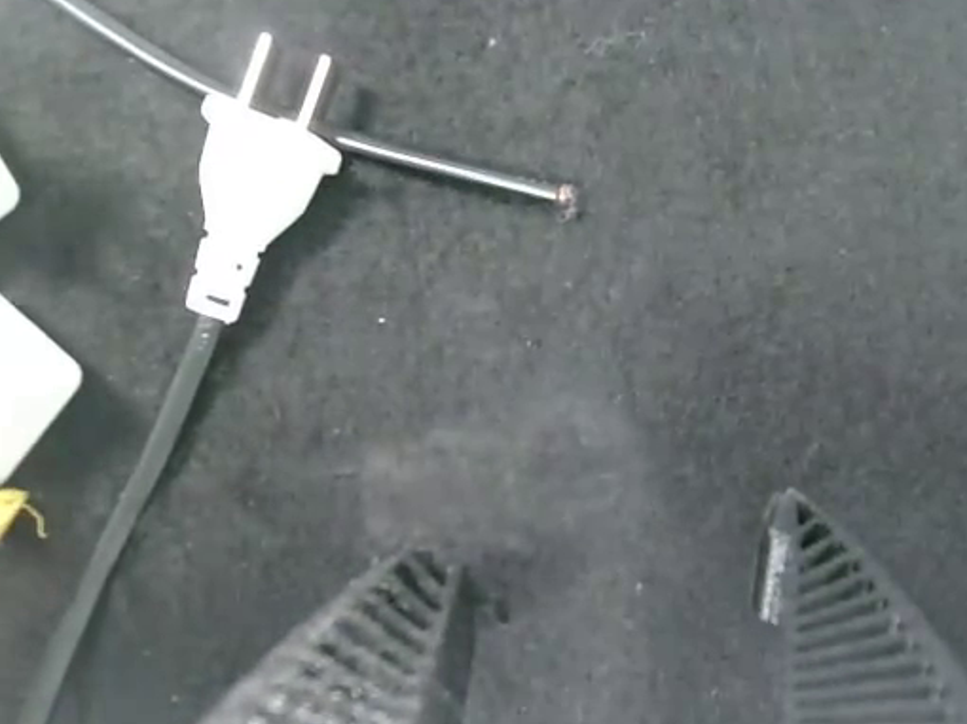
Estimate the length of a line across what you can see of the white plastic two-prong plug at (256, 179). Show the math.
True span ≈ 2.2 cm
Edge pixels: (199, 174), (318, 185)
Apparent span = √((318 - 199)² + (185 - 174)²) = 120 px
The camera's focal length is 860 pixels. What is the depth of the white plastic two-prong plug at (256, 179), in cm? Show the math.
Distance = focal length × true span / apparent span = 860 × 2.2 / 120 = 15.8 cm
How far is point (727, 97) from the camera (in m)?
0.160
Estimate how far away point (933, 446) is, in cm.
15.2
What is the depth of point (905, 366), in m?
0.153
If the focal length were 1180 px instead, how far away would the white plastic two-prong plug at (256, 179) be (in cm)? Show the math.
Distance = focal length × true span / apparent span = 1180 × 2.2 / 120 = 21.6 cm
